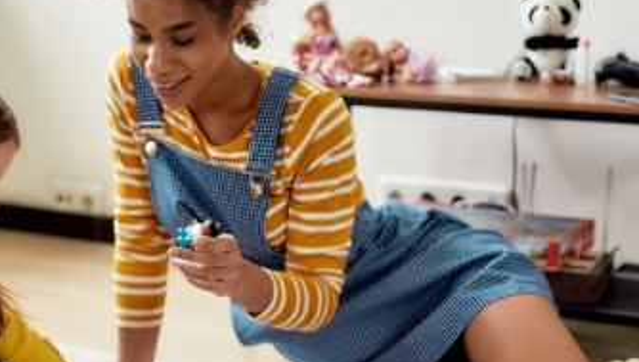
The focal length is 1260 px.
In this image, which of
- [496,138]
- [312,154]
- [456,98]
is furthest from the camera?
[496,138]

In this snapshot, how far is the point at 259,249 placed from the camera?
67.2 inches

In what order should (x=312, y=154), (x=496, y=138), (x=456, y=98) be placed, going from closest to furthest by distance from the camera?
1. (x=312, y=154)
2. (x=456, y=98)
3. (x=496, y=138)

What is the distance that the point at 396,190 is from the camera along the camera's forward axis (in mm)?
2778

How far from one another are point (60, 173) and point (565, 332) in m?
1.78

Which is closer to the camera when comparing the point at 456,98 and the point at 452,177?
the point at 456,98

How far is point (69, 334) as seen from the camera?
2.36 m

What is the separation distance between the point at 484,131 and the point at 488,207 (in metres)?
0.22

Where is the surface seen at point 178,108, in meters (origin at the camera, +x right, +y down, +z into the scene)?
(-0.19, -0.10, 1.66)

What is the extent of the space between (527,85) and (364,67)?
0.31 meters

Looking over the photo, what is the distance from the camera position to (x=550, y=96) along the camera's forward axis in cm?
225

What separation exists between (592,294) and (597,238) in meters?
0.43

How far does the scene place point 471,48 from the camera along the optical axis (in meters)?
2.67

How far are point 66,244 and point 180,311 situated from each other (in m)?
0.66

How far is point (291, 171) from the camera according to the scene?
5.37 feet

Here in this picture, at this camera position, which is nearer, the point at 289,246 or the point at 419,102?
the point at 289,246

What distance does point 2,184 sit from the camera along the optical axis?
3238mm

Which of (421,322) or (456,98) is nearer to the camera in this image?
(421,322)

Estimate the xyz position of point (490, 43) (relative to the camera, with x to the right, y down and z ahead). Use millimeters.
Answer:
(351, -284, 2652)

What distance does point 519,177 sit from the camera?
2.68 meters

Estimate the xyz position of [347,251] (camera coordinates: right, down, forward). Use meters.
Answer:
(0.04, 0.09, 1.67)

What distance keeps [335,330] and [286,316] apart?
18cm

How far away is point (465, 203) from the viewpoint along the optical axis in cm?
262
